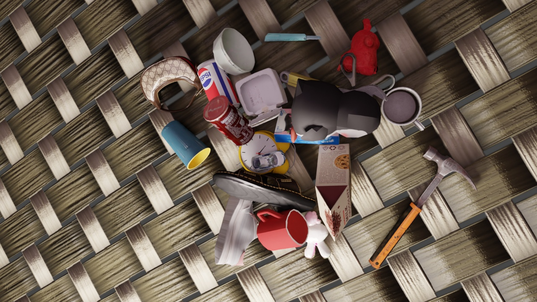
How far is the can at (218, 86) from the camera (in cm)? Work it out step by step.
Opposite edges: (214, 59), (234, 105)
Actual size parallel to the image plane ≈ 12.9 cm
Apparent size = sqrt((234 - 214)^2 + (105 - 59)^2) = 50 px
Focal length ≈ 380 px
Depth = focal length * actual size / apparent size = 380 * 12.9 / 50 = 98.0 cm
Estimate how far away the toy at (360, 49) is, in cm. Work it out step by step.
Opposite edges: (369, 19), (358, 73)
Actual size parallel to the image plane ≈ 12.8 cm
Apparent size = sqrt((369 - 358)^2 + (73 - 19)^2) = 55 px
Depth = focal length * actual size / apparent size = 380 * 12.8 / 55 = 88.4 cm
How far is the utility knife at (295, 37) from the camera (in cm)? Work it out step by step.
Opposite edges: (264, 37), (320, 37)
Actual size parallel to the image plane ≈ 13.9 cm
Apparent size = 320 - 264 = 56 px
Depth = focal length * actual size / apparent size = 380 * 13.9 / 56 = 94.3 cm
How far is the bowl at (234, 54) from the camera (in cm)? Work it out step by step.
Opposite edges: (233, 28), (233, 75)
Actual size parallel to the image plane ≈ 11.6 cm
Apparent size = 75 - 28 = 47 px
Depth = focal length * actual size / apparent size = 380 * 11.6 / 47 = 93.8 cm
